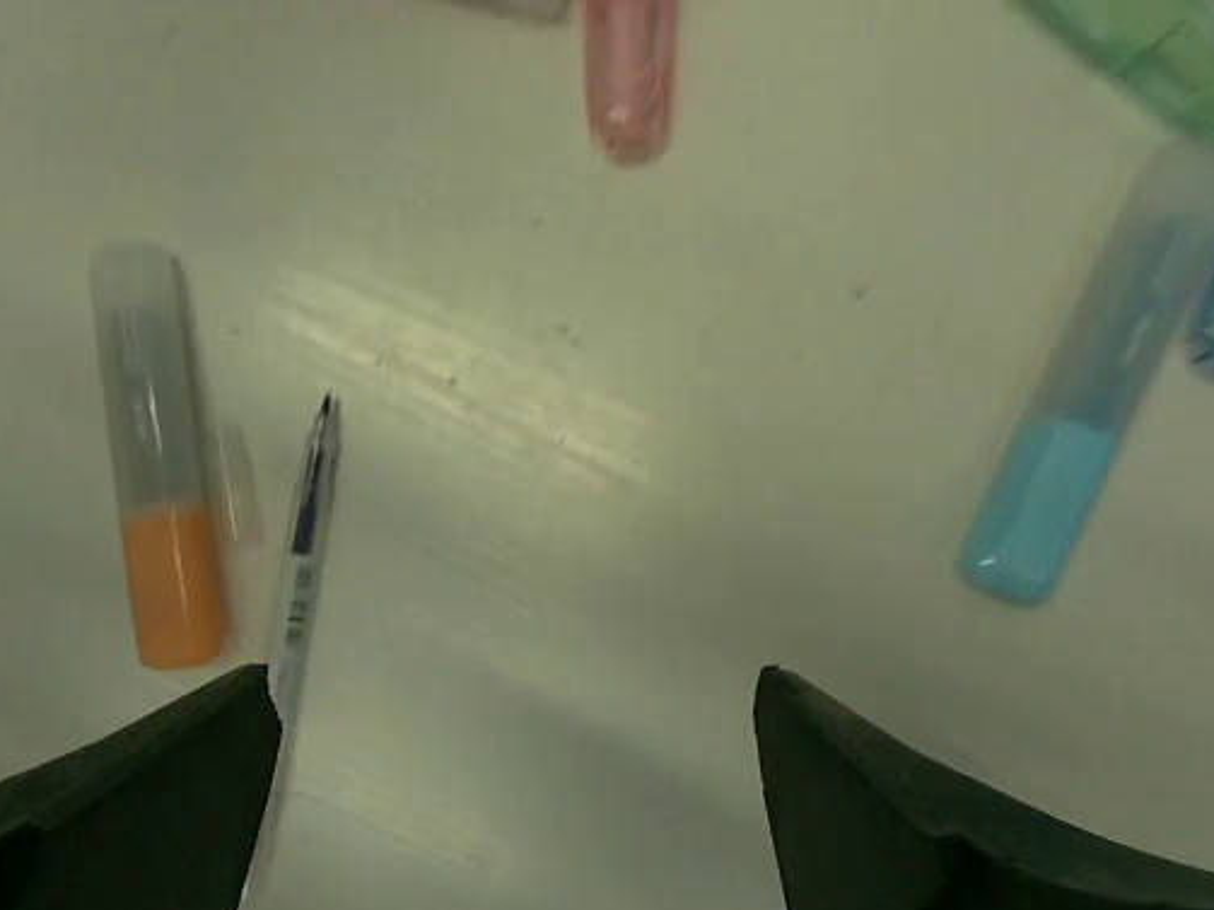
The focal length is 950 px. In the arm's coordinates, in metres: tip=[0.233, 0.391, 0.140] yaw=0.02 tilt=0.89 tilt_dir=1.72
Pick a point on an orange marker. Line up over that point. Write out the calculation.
Orange marker: at (138, 288)
Spot straight below the gripper: (596, 644)
Offset right in the picture ≈ -0.126 m
Offset up in the picture ≈ 0.100 m
Picture right, in the arm's axes = (cos(yaw), sin(yaw)) = (cos(0.02), sin(0.02)) = (1.000, 0.020)
Picture up, in the arm's axes = (-sin(yaw), cos(yaw)) = (-0.020, 1.000)
Move = offset right * picture right + offset up * picture up = -0.126 * (1.000, 0.020) + 0.100 * (-0.020, 1.000) = (-0.128, 0.097) m
Target = tip + move = (0.233, 0.391) + (-0.128, 0.097) = (0.105, 0.488) m
Distance to move = sqrt((-0.128)^2 + 0.097^2) = 0.161 m
Already lined up (within 0.02 m)? 0.161 >= 0.02, so no
